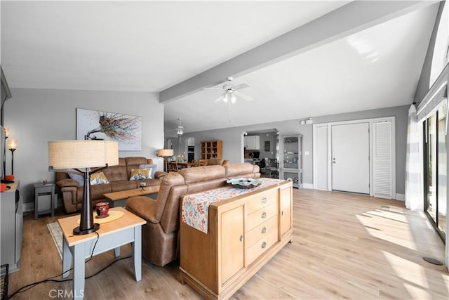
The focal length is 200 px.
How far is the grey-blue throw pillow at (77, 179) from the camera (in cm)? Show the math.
Endpoints: (68, 173), (82, 186)
Actual size ≈ 36.7 cm
Size in pixels = √((82 − 68)² + (186 − 173)²) = 19 px
Depth = focal length × actual size / size in pixels = 200 × 36.7 / 19 = 386.3 cm
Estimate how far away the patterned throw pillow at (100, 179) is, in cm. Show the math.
Endpoints: (90, 182), (109, 182)
Actual size ≈ 39.8 cm
Size in pixels = 109 − 90 = 19 px
Depth = focal length × actual size / size in pixels = 200 × 39.8 / 19 = 418.9 cm
